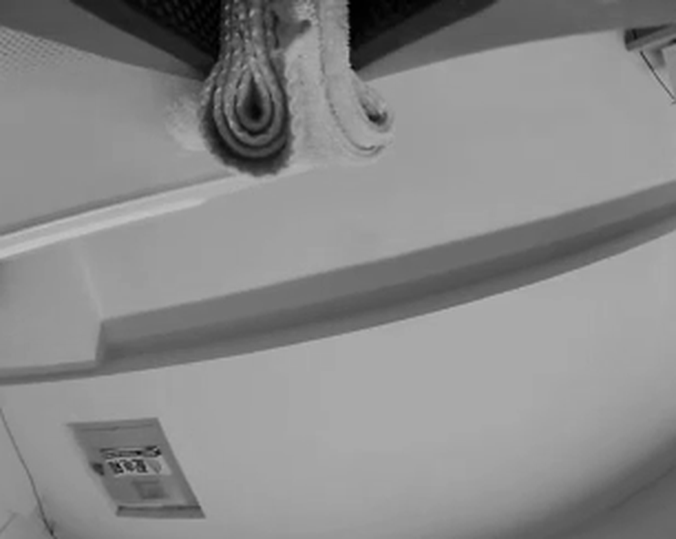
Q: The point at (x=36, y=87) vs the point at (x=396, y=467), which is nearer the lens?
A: The point at (x=36, y=87)
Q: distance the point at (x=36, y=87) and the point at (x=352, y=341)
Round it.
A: 102 cm
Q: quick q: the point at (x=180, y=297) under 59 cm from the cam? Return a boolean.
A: False
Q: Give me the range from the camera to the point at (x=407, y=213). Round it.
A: 113 cm
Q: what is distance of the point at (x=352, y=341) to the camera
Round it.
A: 104 cm
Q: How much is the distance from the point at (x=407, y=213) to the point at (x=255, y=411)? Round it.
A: 84 cm
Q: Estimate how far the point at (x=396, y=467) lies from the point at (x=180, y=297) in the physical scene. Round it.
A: 102 cm
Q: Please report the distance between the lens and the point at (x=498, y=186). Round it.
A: 116 cm
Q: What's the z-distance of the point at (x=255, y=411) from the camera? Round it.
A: 107 cm
